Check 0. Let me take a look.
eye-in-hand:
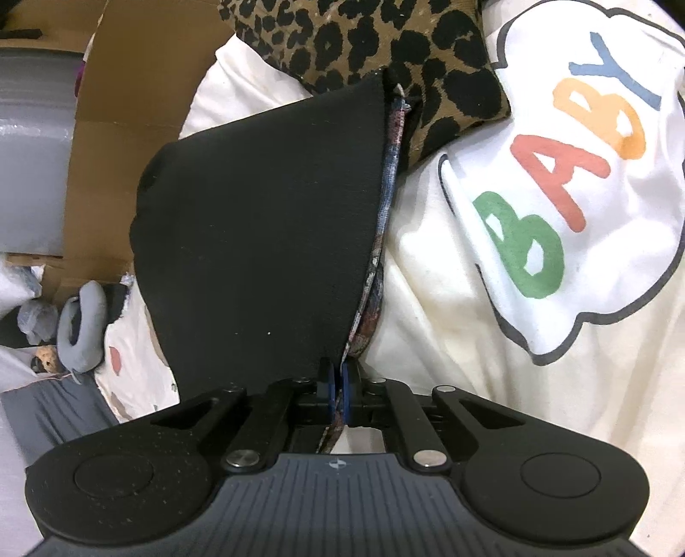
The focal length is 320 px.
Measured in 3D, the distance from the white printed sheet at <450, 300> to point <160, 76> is 47.7 centimeters.
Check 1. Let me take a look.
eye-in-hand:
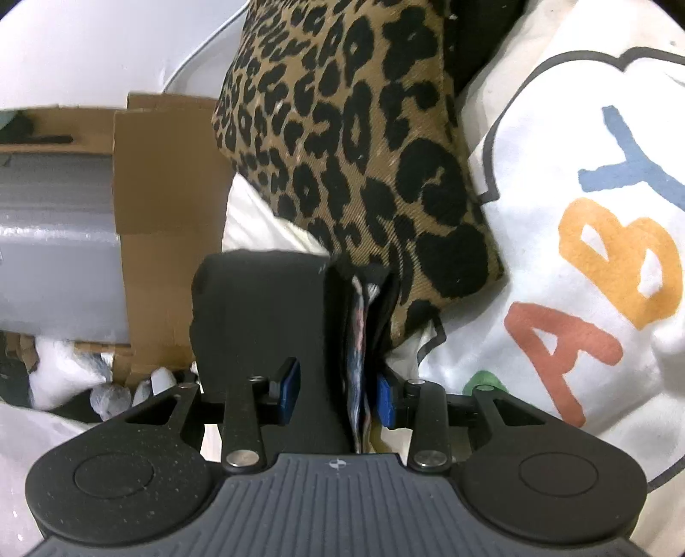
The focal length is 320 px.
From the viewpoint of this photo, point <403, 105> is 9.6 centimeters away.
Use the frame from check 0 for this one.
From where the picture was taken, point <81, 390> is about 69.1 centimeters away.
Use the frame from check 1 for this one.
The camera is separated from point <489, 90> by 9.2 centimeters.
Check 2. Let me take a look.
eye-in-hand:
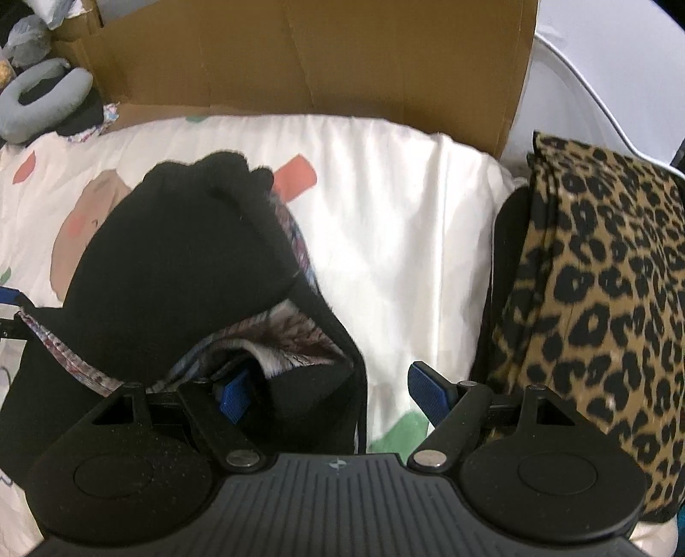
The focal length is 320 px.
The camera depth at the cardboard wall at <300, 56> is 29.5 centimeters.
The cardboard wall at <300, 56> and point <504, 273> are 31.8 centimeters apart.
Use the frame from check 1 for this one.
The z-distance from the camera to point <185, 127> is 34.4 centimeters.
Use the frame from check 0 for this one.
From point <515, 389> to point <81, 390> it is 106.1 centimeters.
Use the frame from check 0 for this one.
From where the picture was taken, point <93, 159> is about 41.2 centimeters away.
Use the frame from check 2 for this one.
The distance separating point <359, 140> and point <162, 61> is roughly 41.6 centimeters.
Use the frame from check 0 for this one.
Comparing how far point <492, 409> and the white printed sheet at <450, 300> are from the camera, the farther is the white printed sheet at <450, 300>.
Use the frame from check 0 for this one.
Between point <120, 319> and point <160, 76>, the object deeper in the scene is point <120, 319>.
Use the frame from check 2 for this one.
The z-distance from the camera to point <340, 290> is 23.2 centimeters.
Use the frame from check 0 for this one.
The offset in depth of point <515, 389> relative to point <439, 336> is -2.4 centimeters.
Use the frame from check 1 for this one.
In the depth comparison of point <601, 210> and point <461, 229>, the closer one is point <601, 210>.
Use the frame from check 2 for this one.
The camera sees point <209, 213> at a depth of 22.5 centimeters.
